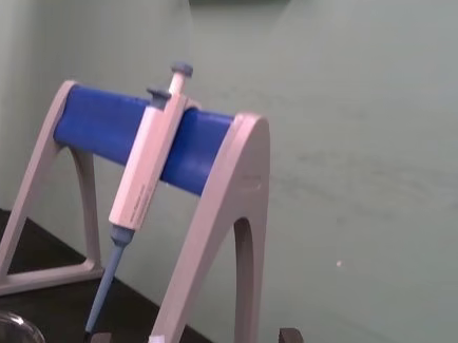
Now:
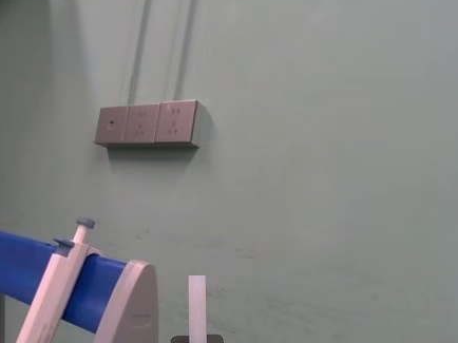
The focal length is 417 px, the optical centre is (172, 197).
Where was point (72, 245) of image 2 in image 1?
[168, 96]
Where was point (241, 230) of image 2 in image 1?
[348, 84]
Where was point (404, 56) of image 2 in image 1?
out of view
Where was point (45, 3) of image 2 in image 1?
out of view
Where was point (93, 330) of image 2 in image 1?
[197, 192]
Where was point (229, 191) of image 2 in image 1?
[337, 37]
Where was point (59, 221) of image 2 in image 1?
[138, 80]
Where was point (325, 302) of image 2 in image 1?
[448, 167]
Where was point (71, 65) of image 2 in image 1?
out of view
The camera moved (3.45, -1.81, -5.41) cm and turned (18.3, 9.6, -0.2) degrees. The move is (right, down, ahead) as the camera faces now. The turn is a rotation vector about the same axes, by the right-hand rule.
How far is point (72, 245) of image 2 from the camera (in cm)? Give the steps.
Same point in image 1: (168, 96)
Lens distortion: small
Without the rotation = (168, 96) rotated by (-18.3, -9.6, 0.2) degrees = (98, 231)
Shift in x = 98 − 72 = 26 px
Pixels from centre = 98 − 172 = -74 px
Depth = (focal length × move right − pixels from centre × move ahead) ÷ shift = (417 × 3.45 − (-74) × (-5.41)) ÷ 26 = (1438.65 − 400.34) ÷ 26 = 1038.31 ÷ 26 = 39.9 cm
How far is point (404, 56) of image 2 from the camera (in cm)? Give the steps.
Same point in image 1: out of view, so can't triangulate
Estimated depth ≈ 64.2 cm
